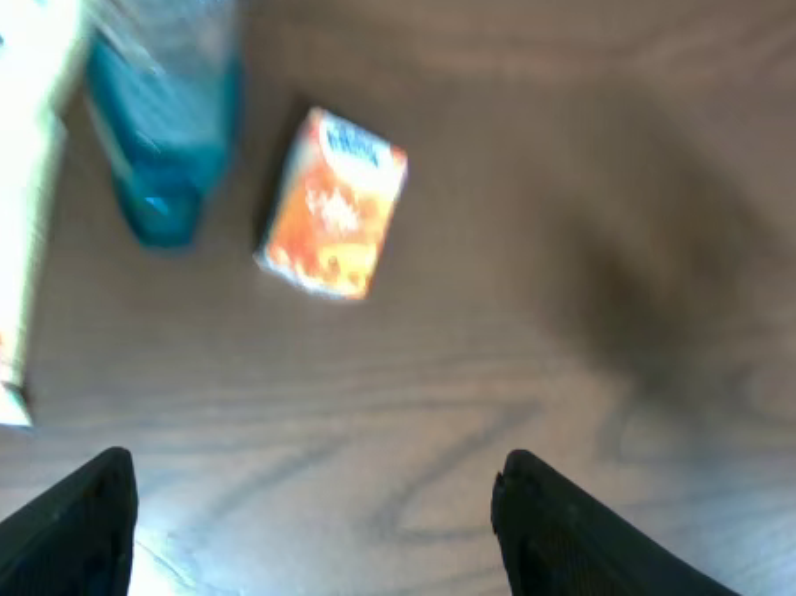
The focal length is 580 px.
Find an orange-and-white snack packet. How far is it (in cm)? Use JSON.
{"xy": [346, 166], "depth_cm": 27.0}
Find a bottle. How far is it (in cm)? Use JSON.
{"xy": [165, 66], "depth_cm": 14.2}
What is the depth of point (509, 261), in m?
0.32
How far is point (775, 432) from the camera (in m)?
0.35
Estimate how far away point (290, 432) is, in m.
0.28
